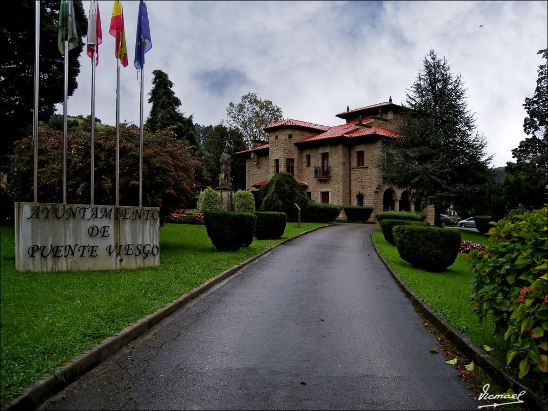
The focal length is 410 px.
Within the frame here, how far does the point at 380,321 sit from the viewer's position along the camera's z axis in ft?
20.9

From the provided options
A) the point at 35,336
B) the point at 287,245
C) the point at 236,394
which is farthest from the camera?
the point at 287,245

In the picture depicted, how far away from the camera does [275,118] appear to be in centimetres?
5097

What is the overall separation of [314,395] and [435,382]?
4.22 feet

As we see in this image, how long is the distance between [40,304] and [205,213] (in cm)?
727

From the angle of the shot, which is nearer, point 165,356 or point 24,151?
point 165,356

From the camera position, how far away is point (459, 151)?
29.1 meters

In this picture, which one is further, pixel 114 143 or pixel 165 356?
pixel 114 143

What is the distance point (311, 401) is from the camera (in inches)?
141

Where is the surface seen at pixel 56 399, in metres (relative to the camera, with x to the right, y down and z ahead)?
(-1.87, 1.67, 3.53)

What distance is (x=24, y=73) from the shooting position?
20422 mm

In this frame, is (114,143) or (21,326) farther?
(114,143)

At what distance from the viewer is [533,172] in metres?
25.6

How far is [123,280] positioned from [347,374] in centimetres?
533

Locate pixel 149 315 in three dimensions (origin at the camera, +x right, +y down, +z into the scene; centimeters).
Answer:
(-177, 156, 584)

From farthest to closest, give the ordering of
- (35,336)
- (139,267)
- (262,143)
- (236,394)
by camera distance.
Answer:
(262,143) > (139,267) > (35,336) > (236,394)

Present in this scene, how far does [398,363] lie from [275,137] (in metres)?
36.7

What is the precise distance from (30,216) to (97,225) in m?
1.35

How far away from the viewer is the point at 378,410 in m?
3.45

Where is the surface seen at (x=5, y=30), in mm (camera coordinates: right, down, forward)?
(-12178, -7928, 18625)

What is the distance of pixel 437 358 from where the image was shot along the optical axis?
15.7 ft

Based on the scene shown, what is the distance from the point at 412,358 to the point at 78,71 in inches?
924

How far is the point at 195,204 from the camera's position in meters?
40.0
